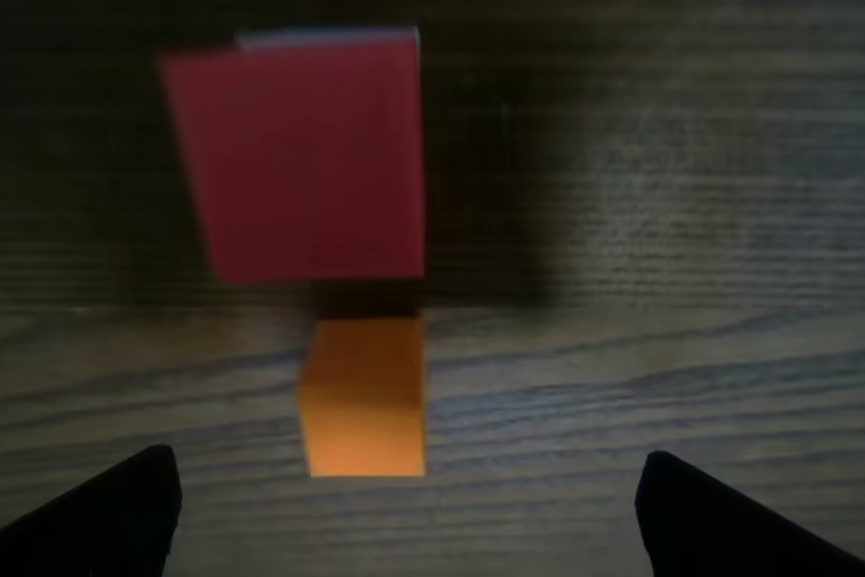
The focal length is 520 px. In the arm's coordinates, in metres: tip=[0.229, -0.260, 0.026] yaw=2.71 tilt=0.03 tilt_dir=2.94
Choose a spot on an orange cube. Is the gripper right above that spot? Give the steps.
Orange cube: at (362, 399)
Where the gripper would land: (405, 439)
Gap right in the picture: about -0.008 m
Gap up in the picture: about 0.010 m
Picture right, in the arm's axes = (cos(yaw), sin(yaw)) = (cos(2.71), sin(2.71)) = (-0.908, 0.418)
Picture up, in the arm's axes = (-sin(yaw), cos(yaw)) = (-0.418, -0.908)
Move = gap right * picture right + gap up * picture up = -0.008 * (-0.908, 0.418) + 0.010 * (-0.418, -0.908) = (0.003, -0.012) m
Target = tip + move = (0.229, -0.260) + (0.003, -0.012) = (0.232, -0.272) m
Length of the move = sqrt(0.003^2 + (-0.012)^2) = 0.012 m
Lined up (within 0.02 m)? 0.012 < 0.02, so yes
